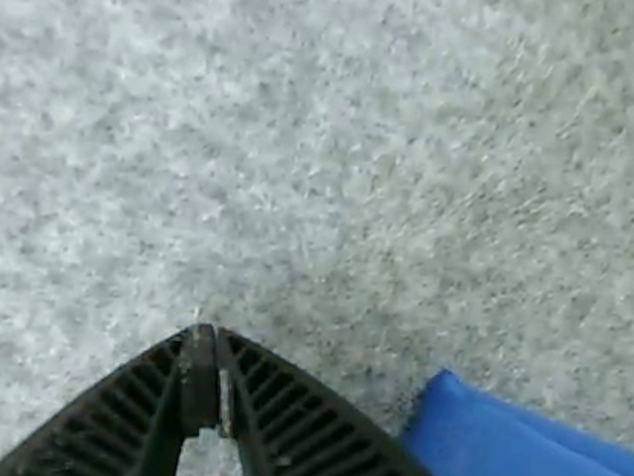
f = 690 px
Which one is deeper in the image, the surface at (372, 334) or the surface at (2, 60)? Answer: surface at (372, 334)
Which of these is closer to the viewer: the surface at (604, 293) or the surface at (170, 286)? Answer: surface at (170, 286)
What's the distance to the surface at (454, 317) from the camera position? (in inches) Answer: 6.2
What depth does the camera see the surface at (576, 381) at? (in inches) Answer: 6.6
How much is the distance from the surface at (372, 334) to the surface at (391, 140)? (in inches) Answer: 1.7
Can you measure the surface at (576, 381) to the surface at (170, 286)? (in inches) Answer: 3.8
